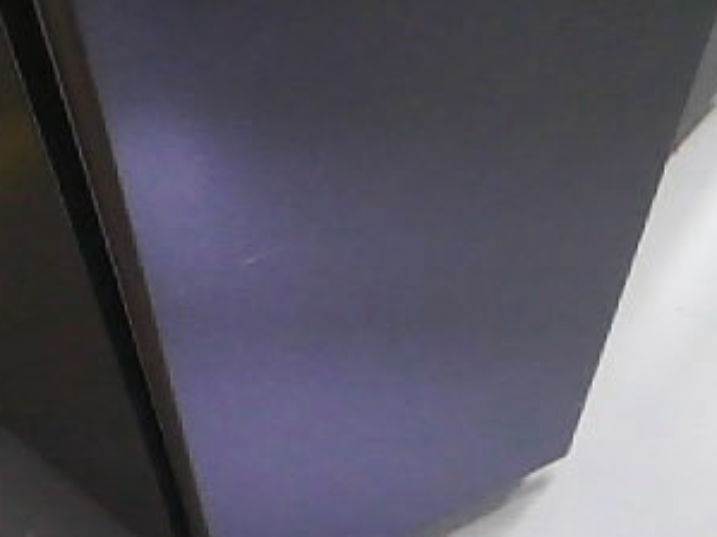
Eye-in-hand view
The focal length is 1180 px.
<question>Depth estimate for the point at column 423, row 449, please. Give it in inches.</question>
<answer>40.0 inches</answer>
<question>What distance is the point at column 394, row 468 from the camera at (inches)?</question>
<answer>39.8 inches</answer>
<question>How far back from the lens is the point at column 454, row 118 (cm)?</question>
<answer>65.8 centimetres</answer>
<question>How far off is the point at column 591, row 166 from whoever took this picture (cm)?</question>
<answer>81.5 centimetres</answer>
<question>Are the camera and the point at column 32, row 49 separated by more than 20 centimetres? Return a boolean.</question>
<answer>true</answer>
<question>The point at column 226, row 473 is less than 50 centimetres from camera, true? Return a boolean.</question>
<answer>false</answer>
